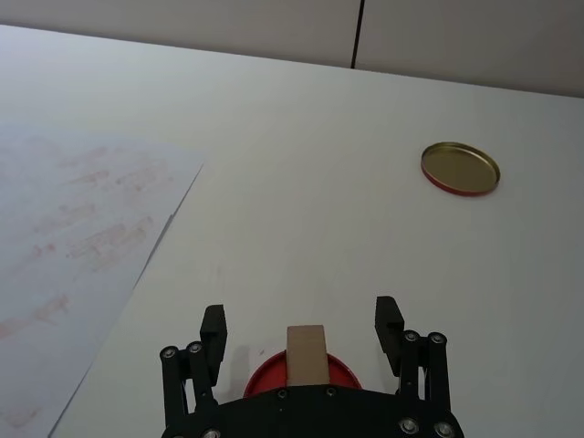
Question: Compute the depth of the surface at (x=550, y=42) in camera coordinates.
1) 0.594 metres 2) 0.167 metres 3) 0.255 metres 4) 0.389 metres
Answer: 4) 0.389 metres

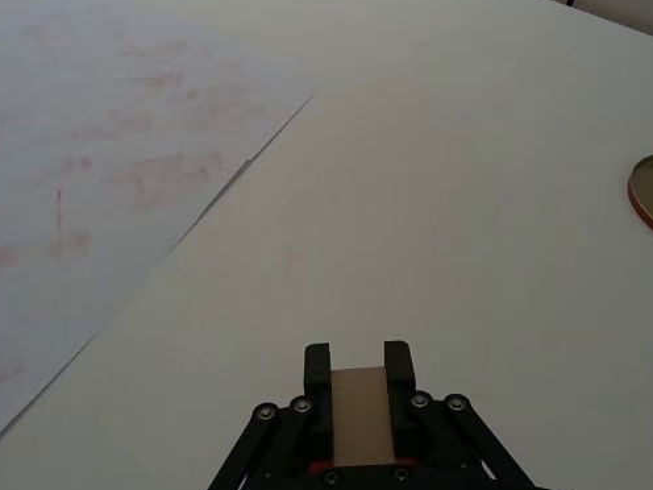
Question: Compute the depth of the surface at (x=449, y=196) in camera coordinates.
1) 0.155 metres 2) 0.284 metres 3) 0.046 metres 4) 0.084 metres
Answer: 2) 0.284 metres

